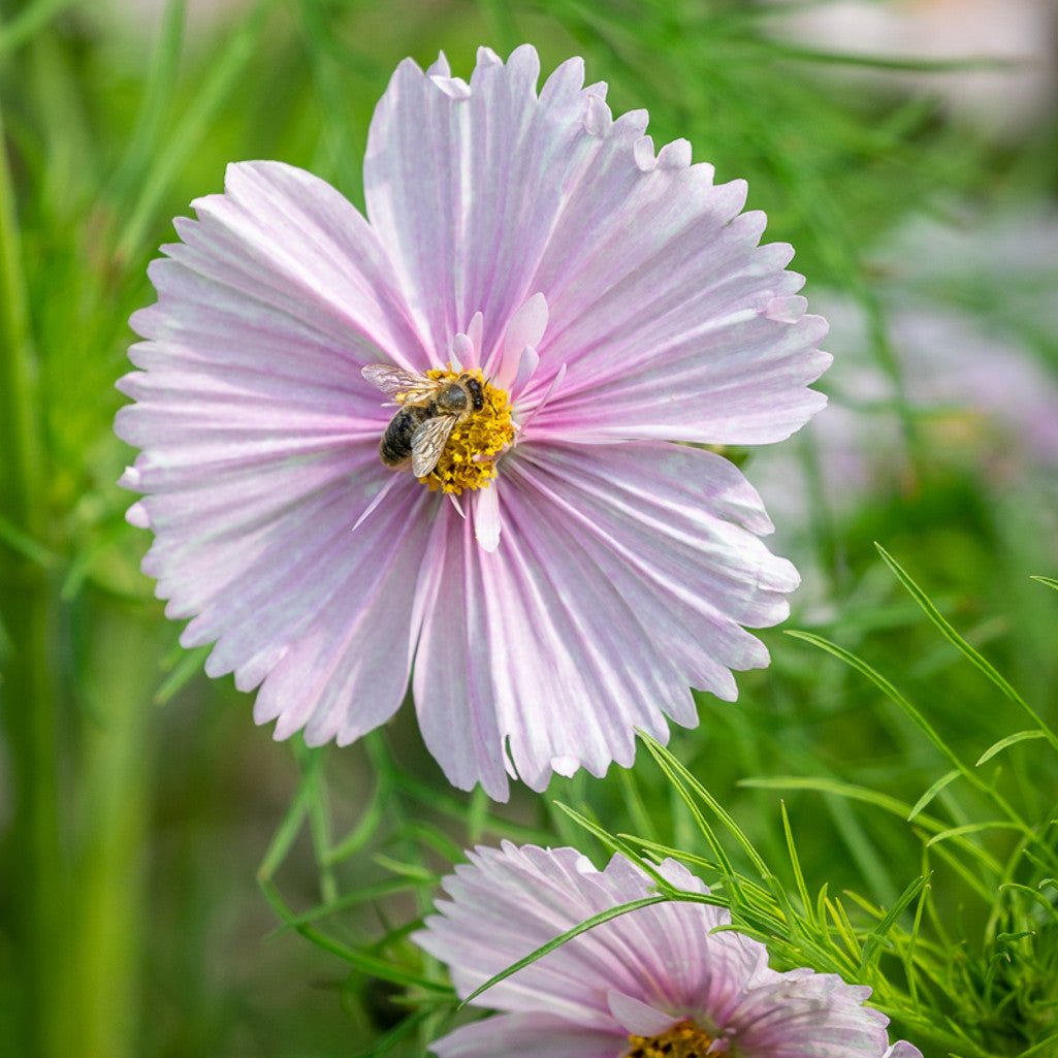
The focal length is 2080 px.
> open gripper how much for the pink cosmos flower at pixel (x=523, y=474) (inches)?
Somewhere near 3 inches.
